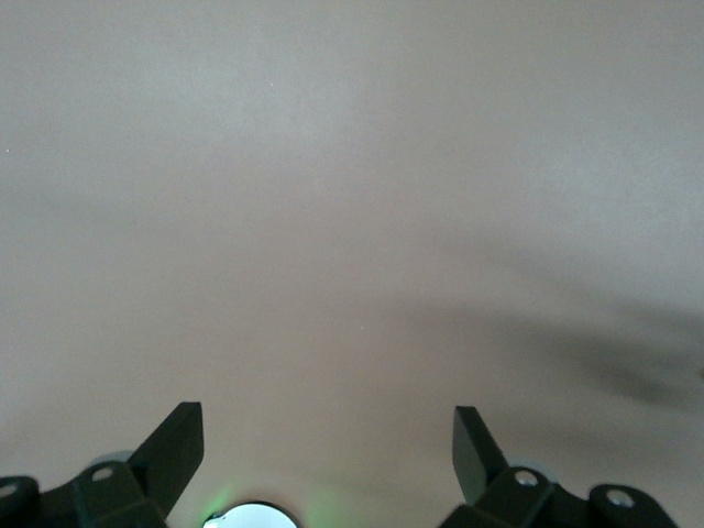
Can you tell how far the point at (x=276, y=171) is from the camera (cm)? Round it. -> Approximately 57 cm
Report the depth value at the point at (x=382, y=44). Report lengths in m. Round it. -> Approximately 0.53 m
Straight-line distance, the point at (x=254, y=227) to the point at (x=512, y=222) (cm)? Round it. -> Approximately 35 cm
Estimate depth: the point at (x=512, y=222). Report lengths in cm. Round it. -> Approximately 56 cm
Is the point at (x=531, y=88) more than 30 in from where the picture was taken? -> No
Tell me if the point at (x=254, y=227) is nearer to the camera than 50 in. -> Yes
